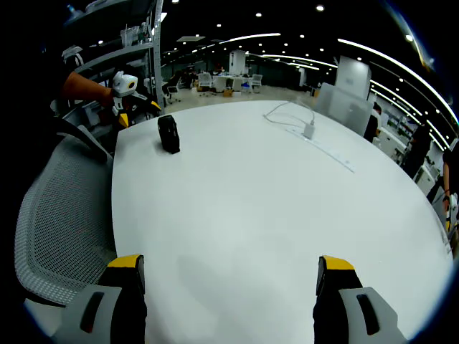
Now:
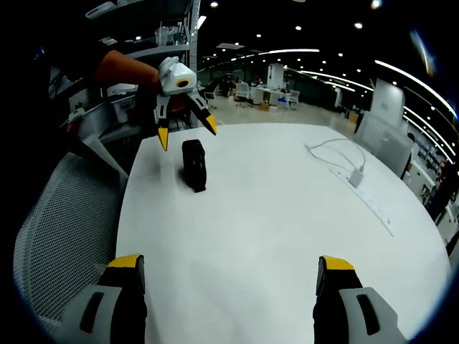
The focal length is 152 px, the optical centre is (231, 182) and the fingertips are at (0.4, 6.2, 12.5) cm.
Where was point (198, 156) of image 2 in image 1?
[171, 126]
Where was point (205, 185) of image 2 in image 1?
[179, 147]
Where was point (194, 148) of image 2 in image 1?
[168, 121]
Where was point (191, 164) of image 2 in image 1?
[167, 132]
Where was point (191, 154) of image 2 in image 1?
[165, 126]
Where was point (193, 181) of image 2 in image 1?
[170, 147]
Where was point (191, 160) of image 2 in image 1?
[166, 129]
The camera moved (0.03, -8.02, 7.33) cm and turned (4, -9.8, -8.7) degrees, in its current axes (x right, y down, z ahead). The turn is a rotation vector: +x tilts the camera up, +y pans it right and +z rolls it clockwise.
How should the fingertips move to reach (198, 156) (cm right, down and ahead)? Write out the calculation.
In image 1: (171, 126)
Lens distortion: too large to triangulate
Depth by eye ≈ 29.9 cm
Right of the camera ≈ -6.7 cm
Down from the camera ≈ -5.3 cm
From the fingertips = (right, down, depth) - fingertips = (-6.7, -5.3, 29.9) - (0.4, 6.2, 12.5) = (-7.1, -11.5, 17.4) cm
Would the fingertips close on that exact spot? no
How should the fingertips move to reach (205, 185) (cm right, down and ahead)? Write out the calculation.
In image 1: (179, 147)
Lens distortion: too large to triangulate
Depth by eye ≈ 31.2 cm
Right of the camera ≈ -5.5 cm
Down from the camera ≈ 0.5 cm
From the fingertips = (right, down, depth) - fingertips = (-5.5, 0.5, 31.2) - (0.4, 6.2, 12.5) = (-5.9, -5.7, 18.7) cm
Would the fingertips close on that exact spot? no
